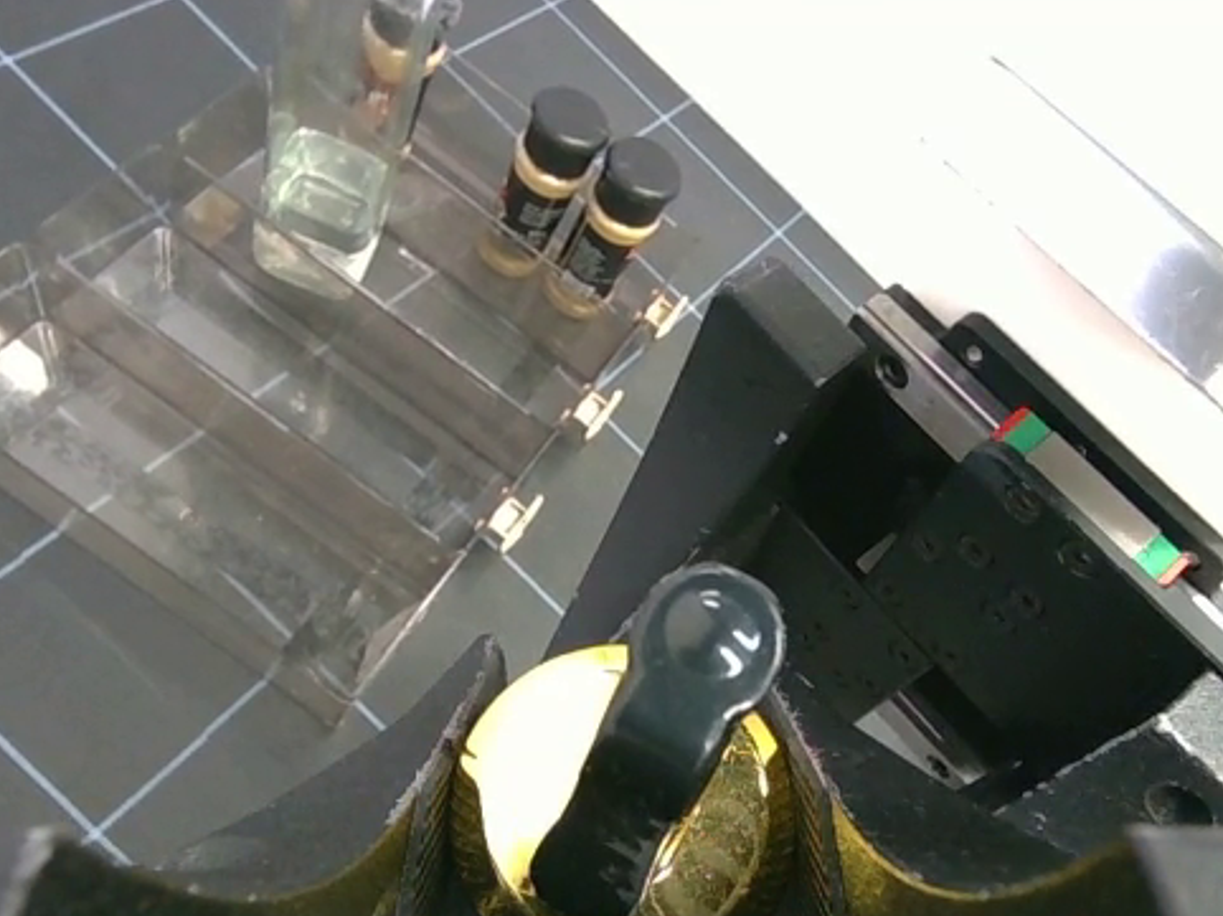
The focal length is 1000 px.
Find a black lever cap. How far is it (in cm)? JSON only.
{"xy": [709, 633], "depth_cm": 8.5}
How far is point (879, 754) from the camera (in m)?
0.10
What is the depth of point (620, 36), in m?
0.68
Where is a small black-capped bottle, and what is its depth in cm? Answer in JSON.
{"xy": [564, 138], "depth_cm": 48.1}
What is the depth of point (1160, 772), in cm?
12.2
